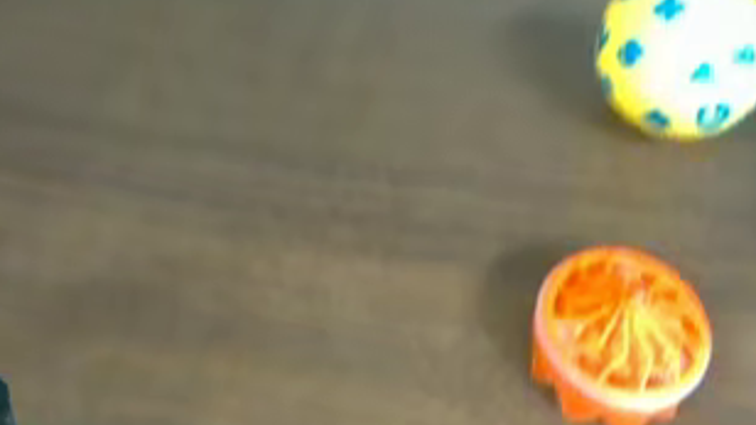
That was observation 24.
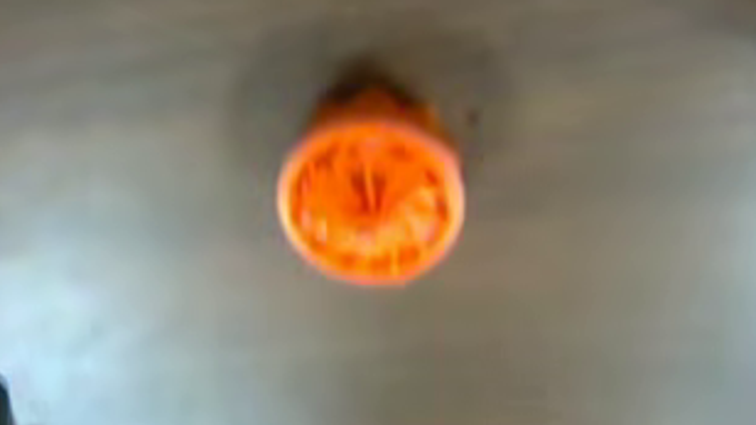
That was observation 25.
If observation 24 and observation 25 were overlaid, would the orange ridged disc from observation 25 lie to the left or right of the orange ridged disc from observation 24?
left

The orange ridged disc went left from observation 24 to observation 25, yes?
yes

